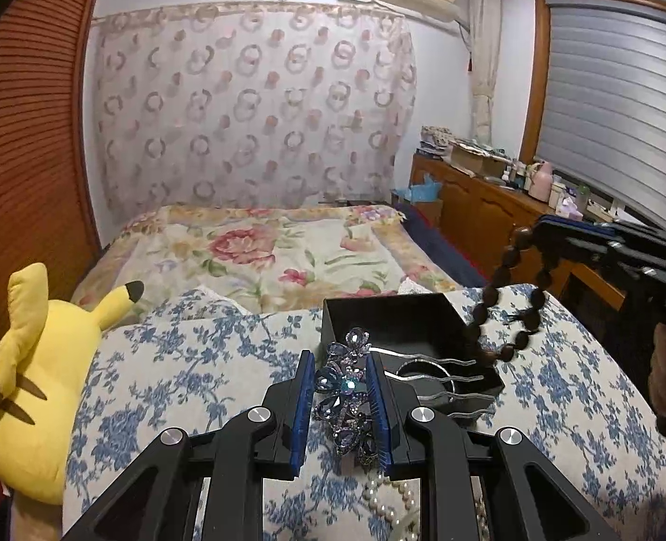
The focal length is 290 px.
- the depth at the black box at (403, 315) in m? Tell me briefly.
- It's 0.291m away.
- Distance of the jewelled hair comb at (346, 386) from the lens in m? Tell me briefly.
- Estimated at 0.120m.
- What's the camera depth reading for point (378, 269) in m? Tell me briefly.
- That's 0.992m.
